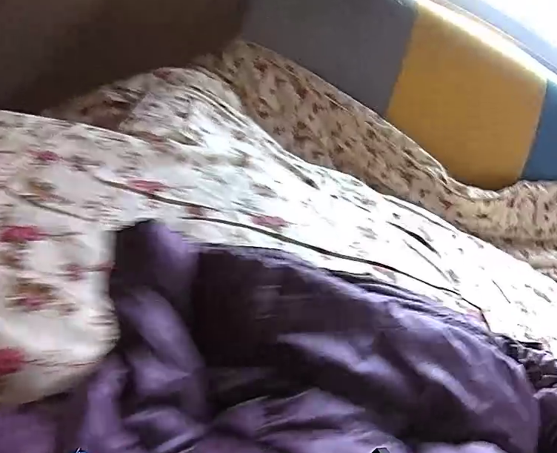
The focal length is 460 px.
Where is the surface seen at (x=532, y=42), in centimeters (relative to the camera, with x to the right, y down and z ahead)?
(79.5, -63.0, 121.2)

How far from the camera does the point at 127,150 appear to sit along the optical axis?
374mm

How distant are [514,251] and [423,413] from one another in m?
1.011

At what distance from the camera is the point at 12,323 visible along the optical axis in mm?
189

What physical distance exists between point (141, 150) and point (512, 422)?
332 millimetres

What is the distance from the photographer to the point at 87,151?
0.365 m

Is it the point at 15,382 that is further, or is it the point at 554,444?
the point at 554,444

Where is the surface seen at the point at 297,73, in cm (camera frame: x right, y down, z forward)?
(4.6, -33.6, 96.3)

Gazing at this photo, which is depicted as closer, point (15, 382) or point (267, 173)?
point (15, 382)

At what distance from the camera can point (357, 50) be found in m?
0.972

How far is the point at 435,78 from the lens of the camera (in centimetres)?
98.5

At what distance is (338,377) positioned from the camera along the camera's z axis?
0.157 meters

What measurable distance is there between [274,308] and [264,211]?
0.213 meters

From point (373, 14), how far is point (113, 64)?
80.8 centimetres

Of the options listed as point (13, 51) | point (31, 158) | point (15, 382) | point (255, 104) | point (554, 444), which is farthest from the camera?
point (13, 51)

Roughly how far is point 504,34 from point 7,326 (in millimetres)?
1461

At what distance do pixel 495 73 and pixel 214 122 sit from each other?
73.5 cm

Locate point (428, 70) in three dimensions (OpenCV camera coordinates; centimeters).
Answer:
(34.4, -37.3, 98.2)

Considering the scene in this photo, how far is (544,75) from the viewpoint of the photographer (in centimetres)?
102.3

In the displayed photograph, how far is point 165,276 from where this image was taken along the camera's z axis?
0.572ft

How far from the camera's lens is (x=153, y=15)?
4.140ft

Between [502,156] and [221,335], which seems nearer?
[221,335]

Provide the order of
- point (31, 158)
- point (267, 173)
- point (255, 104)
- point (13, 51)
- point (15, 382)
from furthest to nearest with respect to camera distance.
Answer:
point (13, 51)
point (255, 104)
point (267, 173)
point (31, 158)
point (15, 382)
